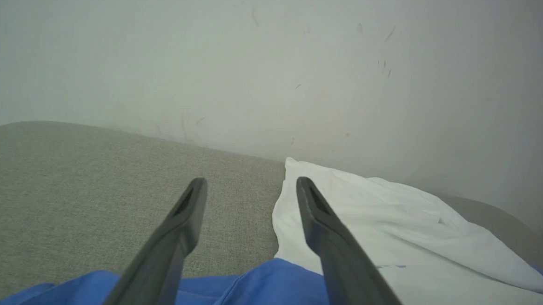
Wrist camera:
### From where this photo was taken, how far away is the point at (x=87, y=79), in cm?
47.0 centimeters

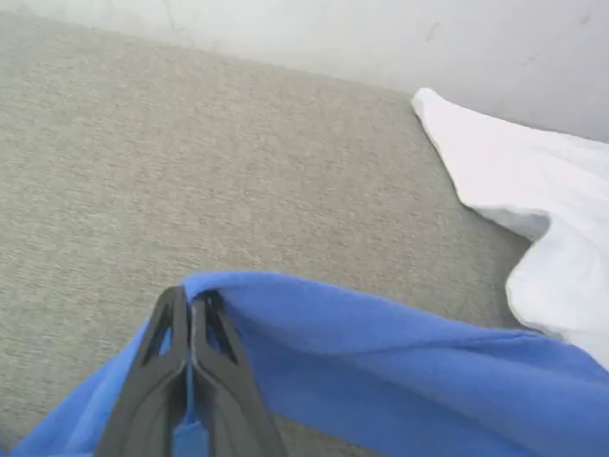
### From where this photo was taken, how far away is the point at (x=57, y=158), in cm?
22.0 centimeters

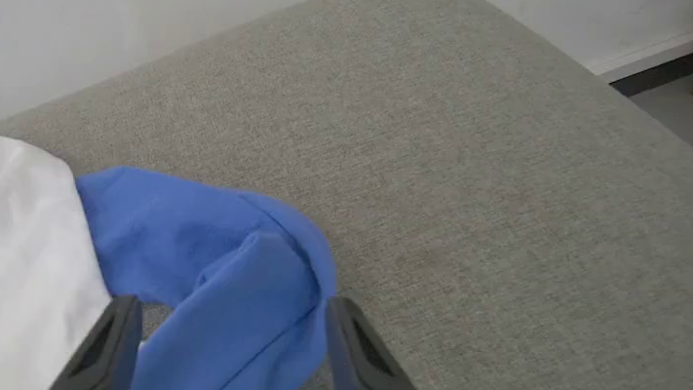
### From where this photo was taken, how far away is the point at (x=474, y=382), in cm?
16.7 centimeters

